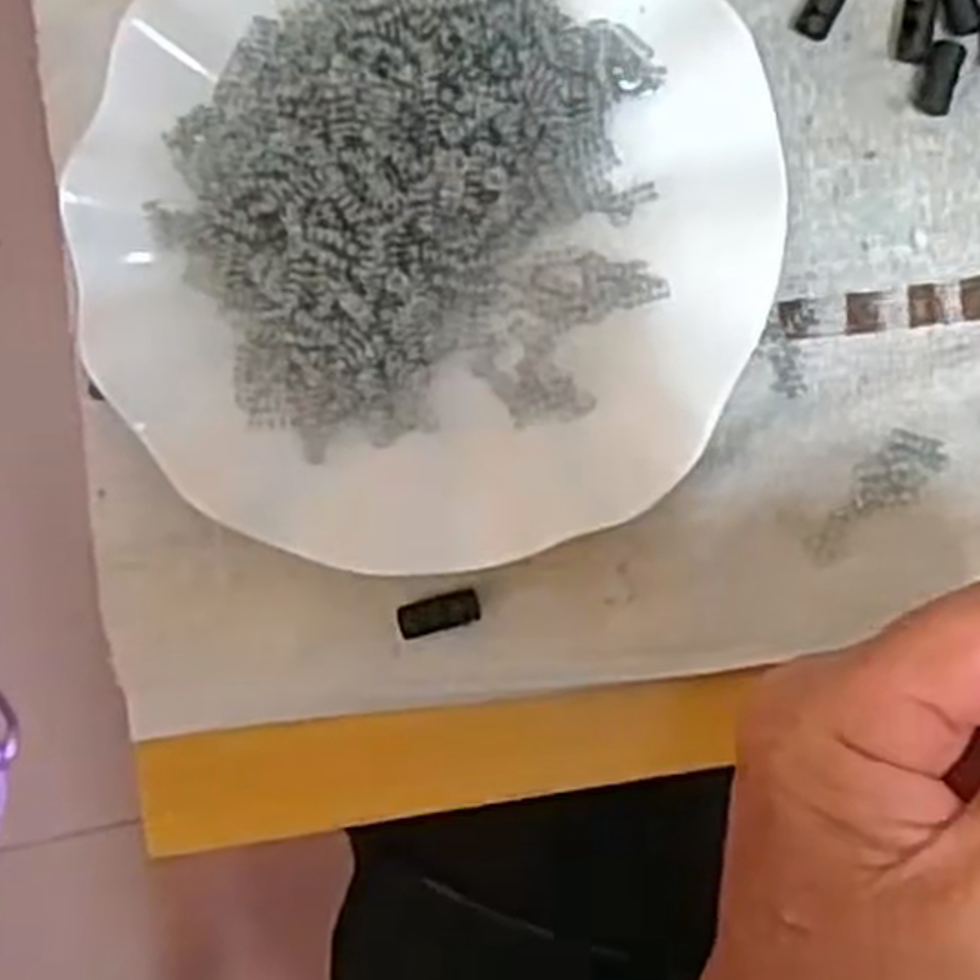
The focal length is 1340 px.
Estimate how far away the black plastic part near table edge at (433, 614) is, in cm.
35.2
